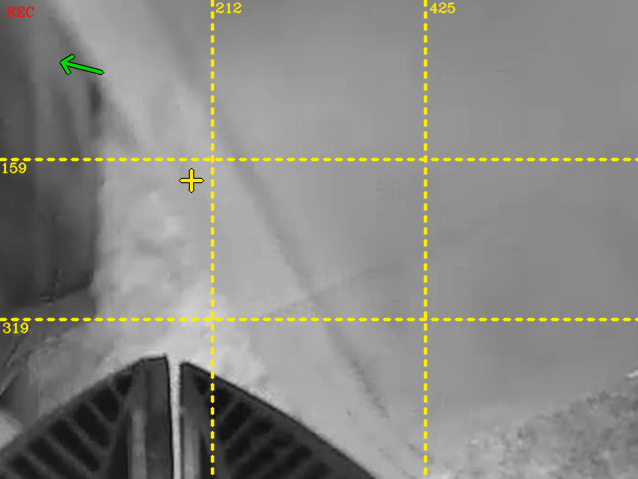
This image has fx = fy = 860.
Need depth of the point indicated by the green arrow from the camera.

0.19 m

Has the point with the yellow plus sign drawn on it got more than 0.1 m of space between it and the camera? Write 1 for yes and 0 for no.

1

